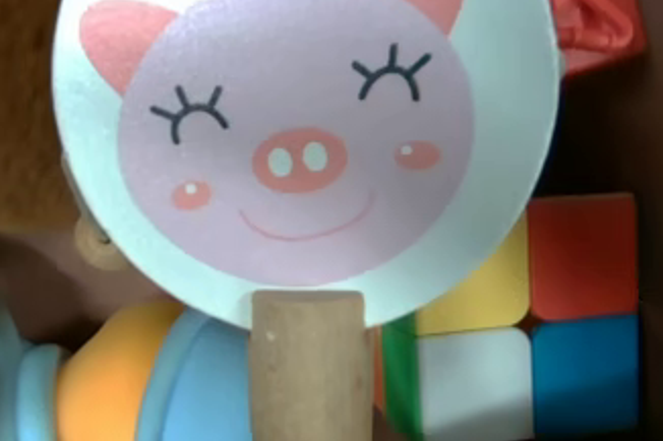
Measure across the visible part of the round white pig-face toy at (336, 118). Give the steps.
Actual size ≈ 5.3 cm
Opposite edges: (59, 118), (550, 118)
Size in the image = 550 - 59 = 491 px
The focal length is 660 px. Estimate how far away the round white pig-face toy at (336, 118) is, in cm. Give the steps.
Depth = focal length × actual size / size in the image = 660 × 5.3 / 491 = 7.1 cm
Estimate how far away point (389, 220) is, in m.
0.08
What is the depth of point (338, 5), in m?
0.07
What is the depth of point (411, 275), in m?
0.08
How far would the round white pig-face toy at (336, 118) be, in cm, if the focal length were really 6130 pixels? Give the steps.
Depth = focal length × actual size / size in the image = 6130 × 5.3 / 491 = 66.2 cm
